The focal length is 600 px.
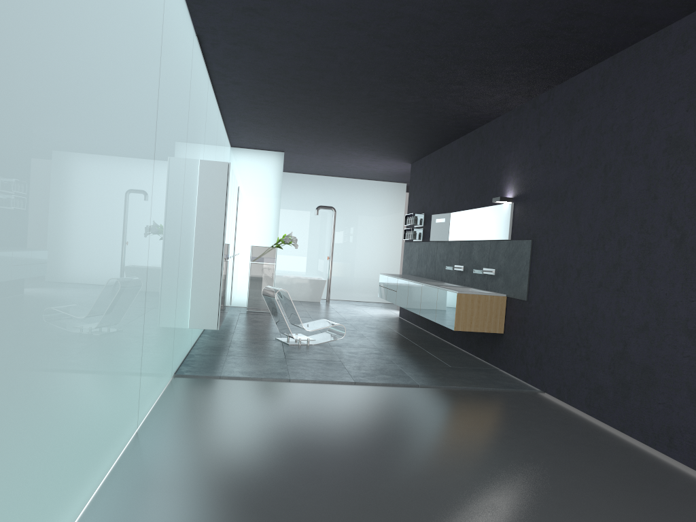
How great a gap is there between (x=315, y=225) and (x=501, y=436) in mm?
13542

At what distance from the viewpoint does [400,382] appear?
286 inches

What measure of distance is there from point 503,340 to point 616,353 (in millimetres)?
2749

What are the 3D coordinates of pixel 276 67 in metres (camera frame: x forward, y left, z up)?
(7.66, 0.91, 2.62)

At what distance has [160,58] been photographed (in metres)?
4.65

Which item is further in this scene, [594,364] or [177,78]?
[594,364]

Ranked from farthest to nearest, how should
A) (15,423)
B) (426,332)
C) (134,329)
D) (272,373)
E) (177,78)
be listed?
(426,332), (272,373), (177,78), (134,329), (15,423)

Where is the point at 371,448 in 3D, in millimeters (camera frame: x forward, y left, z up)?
(4777, -186, -1386)

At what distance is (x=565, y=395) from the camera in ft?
22.3

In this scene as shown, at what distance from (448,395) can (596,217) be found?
8.28 ft

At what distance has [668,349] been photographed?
17.0 ft

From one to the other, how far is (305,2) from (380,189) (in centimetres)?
1316

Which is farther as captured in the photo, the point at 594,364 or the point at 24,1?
the point at 594,364

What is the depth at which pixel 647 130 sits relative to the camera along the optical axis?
18.6ft

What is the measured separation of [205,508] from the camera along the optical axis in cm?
350

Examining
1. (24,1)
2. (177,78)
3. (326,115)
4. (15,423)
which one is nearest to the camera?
(24,1)

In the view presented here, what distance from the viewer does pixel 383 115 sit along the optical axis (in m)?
9.89

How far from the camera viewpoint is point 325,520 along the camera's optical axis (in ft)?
11.3

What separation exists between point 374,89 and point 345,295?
1081cm

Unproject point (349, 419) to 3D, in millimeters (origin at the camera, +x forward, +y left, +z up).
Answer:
(5559, -9, -1343)

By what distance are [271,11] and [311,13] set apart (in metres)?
0.39

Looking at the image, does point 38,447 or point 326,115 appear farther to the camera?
point 326,115

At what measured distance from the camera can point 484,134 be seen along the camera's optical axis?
32.6ft
